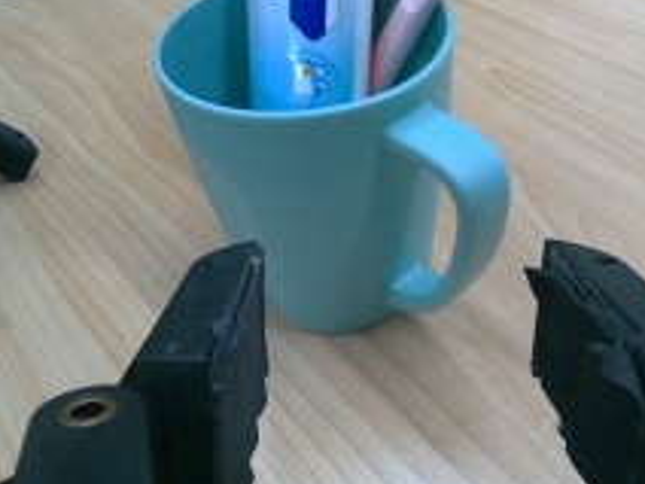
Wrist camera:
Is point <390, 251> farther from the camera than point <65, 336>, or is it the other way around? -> point <65, 336>
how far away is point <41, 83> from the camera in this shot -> 15.4 inches
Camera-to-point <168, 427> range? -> 2.8 inches
